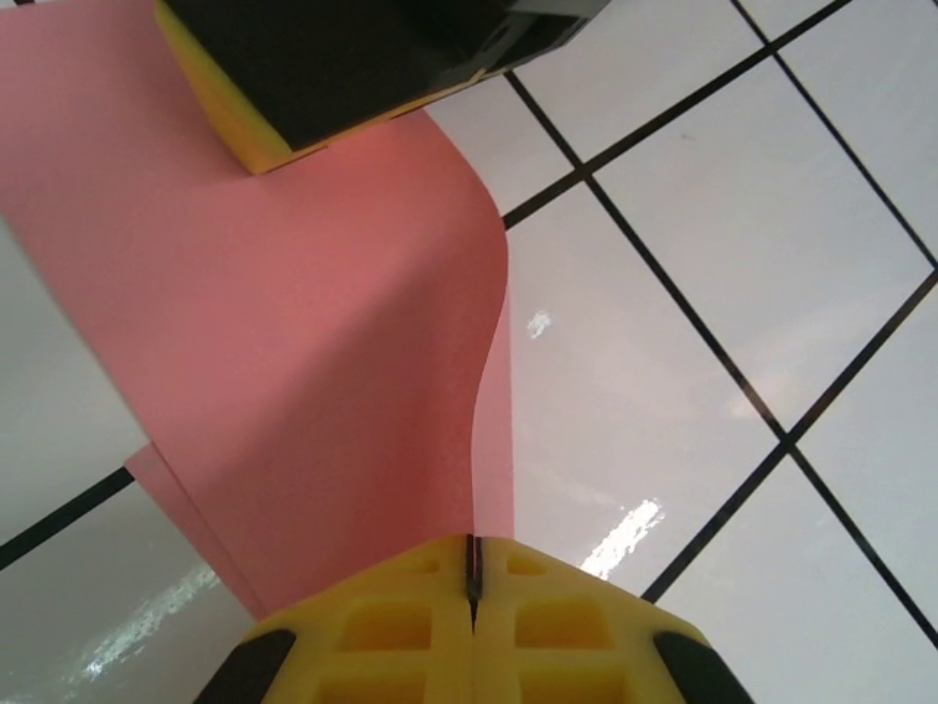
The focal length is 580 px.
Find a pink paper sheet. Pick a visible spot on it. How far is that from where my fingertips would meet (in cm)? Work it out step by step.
Where the fingertips would meet: pixel (475, 566), depth ~ 9.4 cm
Pink paper sheet: pixel (287, 321), depth ~ 13.6 cm
Forward = object depth - fingertip depth = 13.6 - 9.4 = 4.2 cm
Right of the fingertips ~ -4.3 cm
Down from the fingertips ~ -4.2 cm
Total distance = sqrt(forward**2 + right**2 + down**2) = sqrt(4.2**2 + (-4.3)**2 + (-4.2)**2) = 7.3 cm
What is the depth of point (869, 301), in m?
0.19
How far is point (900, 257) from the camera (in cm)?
20.2
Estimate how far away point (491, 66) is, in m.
0.11
